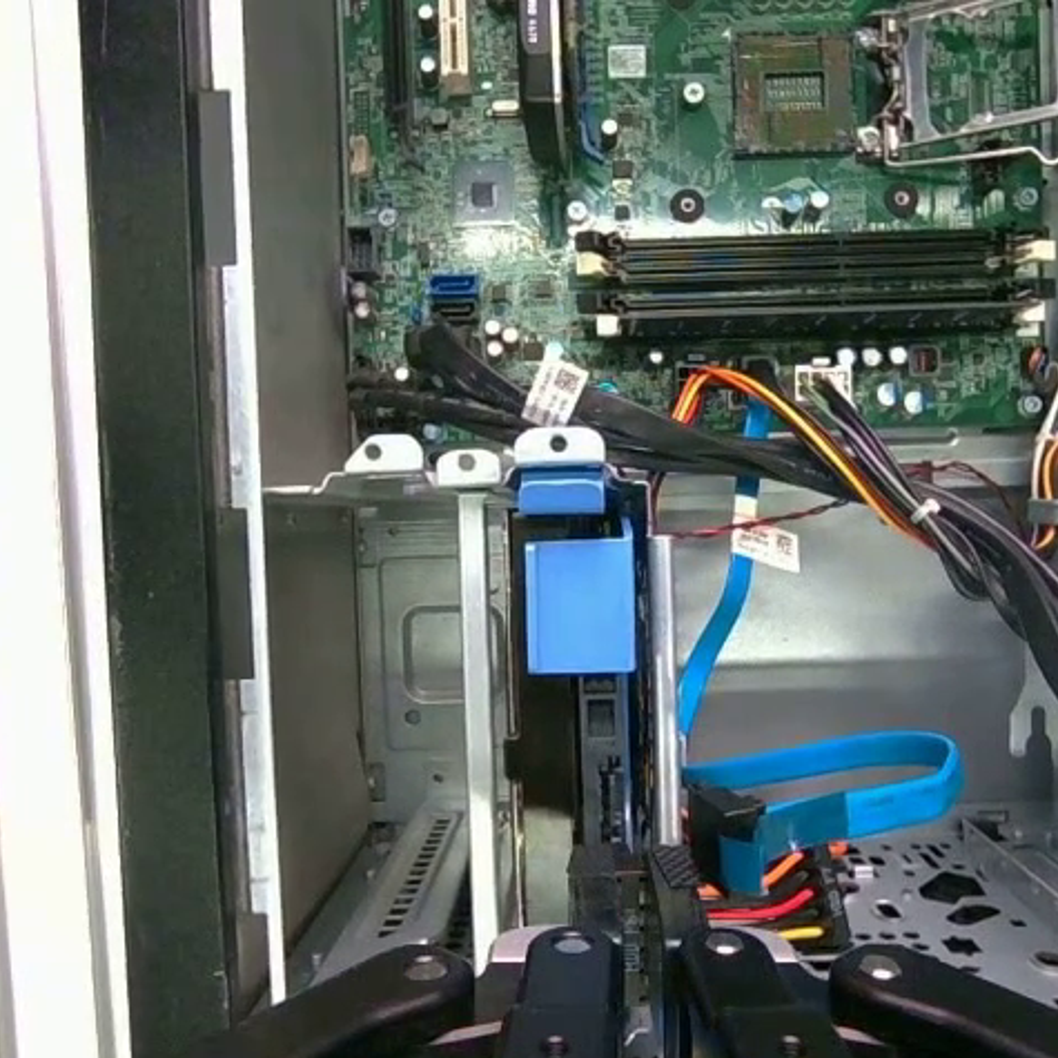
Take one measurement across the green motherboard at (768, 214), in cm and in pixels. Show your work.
True size ≈ 24.5 cm
Opposite edges: (346, 214), (1041, 214)
Size in pixels = 1041 - 346 = 695 px
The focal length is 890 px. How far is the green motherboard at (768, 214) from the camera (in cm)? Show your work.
Distance from the camera = focal length × true size / size in pixels = 890 × 24.5 / 695 = 31.4 cm
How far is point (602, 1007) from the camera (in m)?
0.094
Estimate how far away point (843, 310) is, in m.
0.285
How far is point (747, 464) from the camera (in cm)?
26.1
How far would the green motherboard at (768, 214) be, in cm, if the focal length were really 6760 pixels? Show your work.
Distance from the camera = focal length × true size / size in pixels = 6760 × 24.5 / 695 = 238.3 cm
